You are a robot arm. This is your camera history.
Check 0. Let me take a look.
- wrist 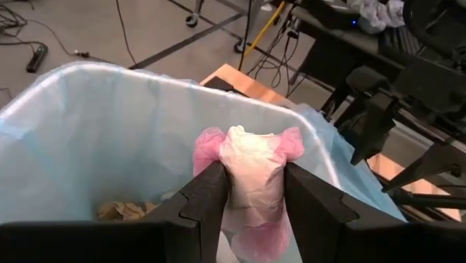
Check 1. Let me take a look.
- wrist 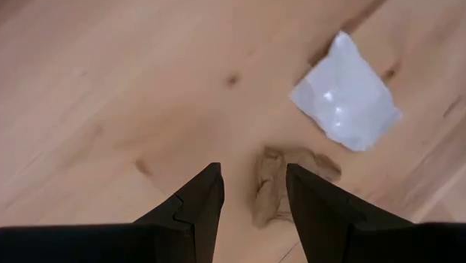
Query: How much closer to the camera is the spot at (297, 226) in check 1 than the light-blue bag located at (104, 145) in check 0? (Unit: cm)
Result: 15.5
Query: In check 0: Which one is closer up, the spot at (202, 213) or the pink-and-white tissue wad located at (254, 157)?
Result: spot at (202, 213)
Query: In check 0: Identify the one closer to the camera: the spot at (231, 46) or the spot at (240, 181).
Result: spot at (240, 181)
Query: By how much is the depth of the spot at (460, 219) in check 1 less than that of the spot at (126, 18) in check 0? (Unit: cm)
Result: 210.5
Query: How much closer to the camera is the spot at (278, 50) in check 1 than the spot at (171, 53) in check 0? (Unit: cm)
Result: 197.7
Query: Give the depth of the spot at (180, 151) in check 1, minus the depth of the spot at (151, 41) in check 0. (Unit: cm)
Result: -203.3
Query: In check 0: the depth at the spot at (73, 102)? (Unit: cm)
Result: 20.2
